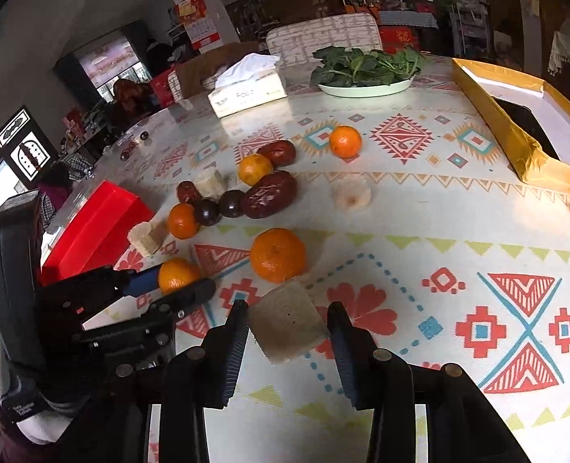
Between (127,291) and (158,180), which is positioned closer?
(127,291)

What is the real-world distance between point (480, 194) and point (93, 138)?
176.16 inches

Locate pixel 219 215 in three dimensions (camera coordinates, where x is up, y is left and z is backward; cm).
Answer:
(1.5, 6.2, -22.5)

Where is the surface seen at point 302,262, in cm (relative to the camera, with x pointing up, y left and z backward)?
(-2.0, -1.1, -15.6)

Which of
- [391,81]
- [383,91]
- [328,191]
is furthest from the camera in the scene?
[383,91]

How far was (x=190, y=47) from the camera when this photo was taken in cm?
209.5

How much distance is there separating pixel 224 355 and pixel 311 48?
0.95 m

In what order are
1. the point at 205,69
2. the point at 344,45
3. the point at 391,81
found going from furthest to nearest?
1. the point at 205,69
2. the point at 344,45
3. the point at 391,81

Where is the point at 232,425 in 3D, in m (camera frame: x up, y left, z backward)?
(-0.119, 0.033, -0.115)

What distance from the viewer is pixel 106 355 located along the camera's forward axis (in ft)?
0.29

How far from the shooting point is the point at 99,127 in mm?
2629

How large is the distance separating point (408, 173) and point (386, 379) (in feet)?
0.62

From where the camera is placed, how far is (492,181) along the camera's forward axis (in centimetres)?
16.2

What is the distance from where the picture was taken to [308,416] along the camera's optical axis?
0.11m

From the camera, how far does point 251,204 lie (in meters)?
0.20

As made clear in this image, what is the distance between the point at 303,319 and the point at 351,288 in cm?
6.1

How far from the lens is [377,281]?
14.9 cm

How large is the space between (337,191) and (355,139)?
0.07 m

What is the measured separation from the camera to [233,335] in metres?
0.09

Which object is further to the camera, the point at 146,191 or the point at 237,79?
the point at 237,79

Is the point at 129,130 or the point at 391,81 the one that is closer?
the point at 391,81

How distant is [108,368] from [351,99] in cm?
40.7

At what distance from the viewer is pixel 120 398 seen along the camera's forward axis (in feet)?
0.15
